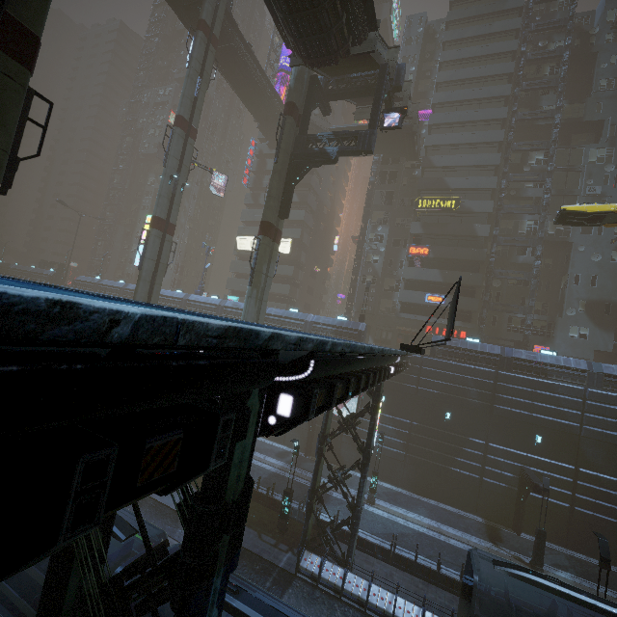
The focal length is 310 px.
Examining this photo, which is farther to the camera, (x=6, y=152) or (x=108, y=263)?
(x=108, y=263)

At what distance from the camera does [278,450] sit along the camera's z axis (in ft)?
101

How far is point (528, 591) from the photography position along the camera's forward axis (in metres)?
17.6

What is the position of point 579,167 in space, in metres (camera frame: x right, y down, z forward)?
(31.92, -16.61, 36.28)

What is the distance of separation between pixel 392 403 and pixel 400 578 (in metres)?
13.8

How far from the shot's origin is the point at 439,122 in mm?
40531

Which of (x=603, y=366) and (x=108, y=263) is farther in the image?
(x=108, y=263)

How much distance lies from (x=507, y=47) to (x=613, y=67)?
1223 centimetres

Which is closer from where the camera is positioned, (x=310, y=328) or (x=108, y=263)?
(x=310, y=328)

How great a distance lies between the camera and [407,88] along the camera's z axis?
96.2ft

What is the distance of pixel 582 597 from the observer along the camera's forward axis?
10312 millimetres

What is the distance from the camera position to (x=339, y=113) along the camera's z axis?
55406 mm

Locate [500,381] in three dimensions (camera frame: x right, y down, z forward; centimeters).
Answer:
(1612, 610, 2586)

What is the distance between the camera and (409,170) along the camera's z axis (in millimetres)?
44219

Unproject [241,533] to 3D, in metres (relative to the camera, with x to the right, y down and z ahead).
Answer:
(-1.02, 3.43, 4.71)

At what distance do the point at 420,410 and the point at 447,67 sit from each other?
146 ft

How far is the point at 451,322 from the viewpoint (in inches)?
435

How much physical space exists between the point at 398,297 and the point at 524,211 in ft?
57.3

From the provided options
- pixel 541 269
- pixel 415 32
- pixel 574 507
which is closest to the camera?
pixel 574 507

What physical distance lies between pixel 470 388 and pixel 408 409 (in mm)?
5645

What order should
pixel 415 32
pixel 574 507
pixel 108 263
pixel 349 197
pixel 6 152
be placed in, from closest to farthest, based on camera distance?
1. pixel 6 152
2. pixel 574 507
3. pixel 415 32
4. pixel 108 263
5. pixel 349 197

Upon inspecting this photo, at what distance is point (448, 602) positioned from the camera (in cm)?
1577

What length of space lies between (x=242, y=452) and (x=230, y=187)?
78901mm
